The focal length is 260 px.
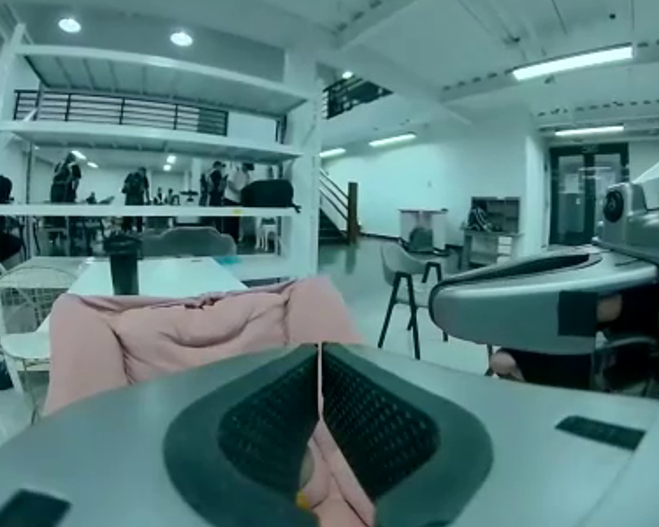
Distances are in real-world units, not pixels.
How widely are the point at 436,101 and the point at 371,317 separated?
3248mm

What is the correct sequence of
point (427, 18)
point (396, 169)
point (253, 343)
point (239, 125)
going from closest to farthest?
point (253, 343) → point (427, 18) → point (396, 169) → point (239, 125)

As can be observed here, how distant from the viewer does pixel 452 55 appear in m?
2.405

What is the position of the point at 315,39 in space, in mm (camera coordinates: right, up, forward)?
(-133, 2258, 2102)

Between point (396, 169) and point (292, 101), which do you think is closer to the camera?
point (292, 101)

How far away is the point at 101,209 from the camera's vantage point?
1143 mm

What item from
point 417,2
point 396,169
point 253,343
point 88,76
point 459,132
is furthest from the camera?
point 396,169

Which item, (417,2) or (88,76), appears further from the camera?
(417,2)

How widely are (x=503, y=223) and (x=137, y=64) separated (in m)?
5.110

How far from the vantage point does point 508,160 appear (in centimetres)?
383.6

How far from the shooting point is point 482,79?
284.1 cm

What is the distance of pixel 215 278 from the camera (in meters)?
1.031

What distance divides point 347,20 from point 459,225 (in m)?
3.941

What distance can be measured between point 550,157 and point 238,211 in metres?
6.808

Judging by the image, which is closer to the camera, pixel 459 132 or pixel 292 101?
pixel 292 101

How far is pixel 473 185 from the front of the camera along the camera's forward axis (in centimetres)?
436.5

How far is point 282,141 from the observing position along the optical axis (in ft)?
7.192

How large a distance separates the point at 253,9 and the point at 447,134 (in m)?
4.115

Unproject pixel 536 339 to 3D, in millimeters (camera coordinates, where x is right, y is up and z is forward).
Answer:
(87, -35, 97)

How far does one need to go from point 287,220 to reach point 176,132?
1203 mm

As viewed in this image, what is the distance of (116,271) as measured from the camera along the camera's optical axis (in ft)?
1.979

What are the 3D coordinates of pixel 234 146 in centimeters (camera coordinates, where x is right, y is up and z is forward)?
(-60.2, 72.1, 149.9)

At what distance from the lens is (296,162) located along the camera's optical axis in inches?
82.67
